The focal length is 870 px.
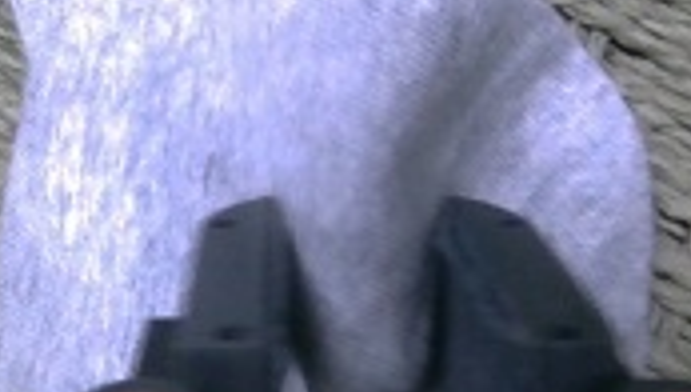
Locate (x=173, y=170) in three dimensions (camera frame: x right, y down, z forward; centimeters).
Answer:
(-1.9, -0.3, 9.7)

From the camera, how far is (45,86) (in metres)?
0.10

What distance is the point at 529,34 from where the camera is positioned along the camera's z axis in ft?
0.31

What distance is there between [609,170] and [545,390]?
1.34 inches

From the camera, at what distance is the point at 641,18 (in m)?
0.11

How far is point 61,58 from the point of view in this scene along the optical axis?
9.7cm

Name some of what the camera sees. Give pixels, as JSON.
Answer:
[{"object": "light grey sock", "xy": [277, 118]}]

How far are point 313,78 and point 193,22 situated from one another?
0.049 ft

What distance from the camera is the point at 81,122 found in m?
0.10

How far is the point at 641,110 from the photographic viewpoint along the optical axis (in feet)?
0.36

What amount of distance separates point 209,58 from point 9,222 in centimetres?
3.4

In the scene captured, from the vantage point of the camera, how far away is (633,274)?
0.345 feet

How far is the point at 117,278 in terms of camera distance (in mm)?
97

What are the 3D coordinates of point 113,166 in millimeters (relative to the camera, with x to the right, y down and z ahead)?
(-26, -3, 97)
